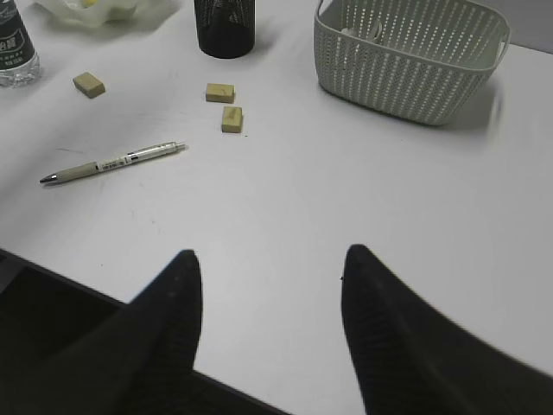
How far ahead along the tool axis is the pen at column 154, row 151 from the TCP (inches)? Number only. 12.8
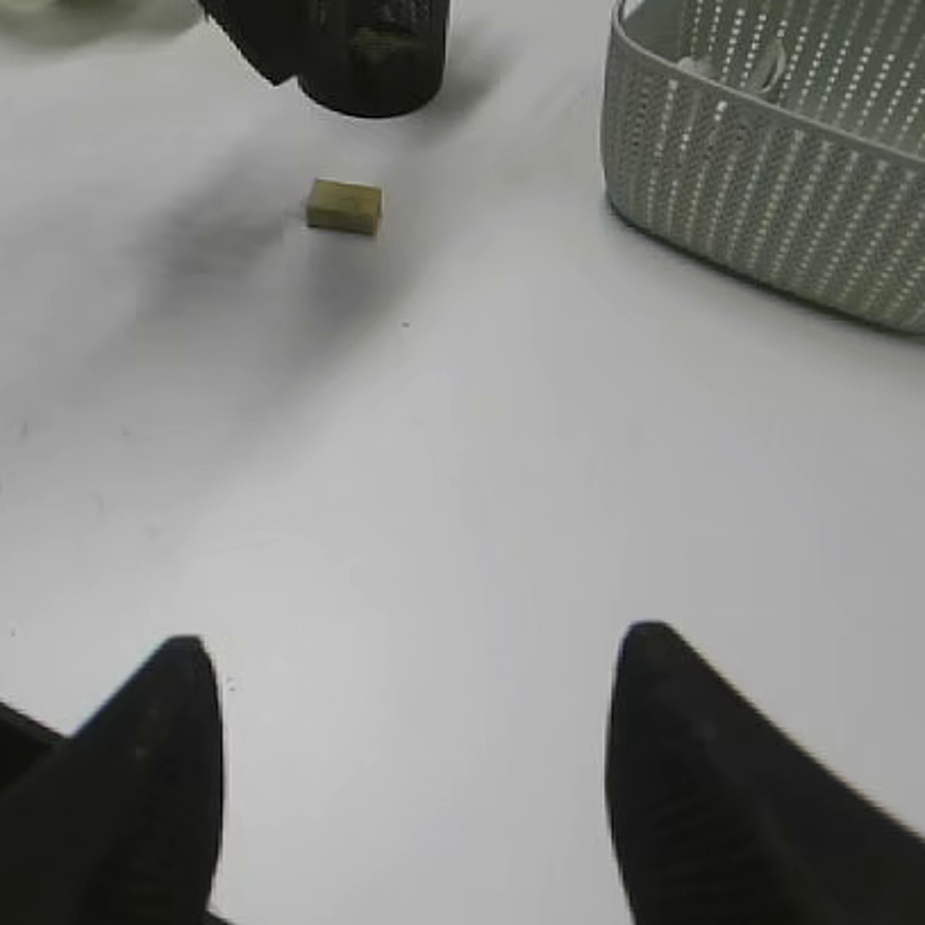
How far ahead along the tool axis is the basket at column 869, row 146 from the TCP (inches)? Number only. 13.2
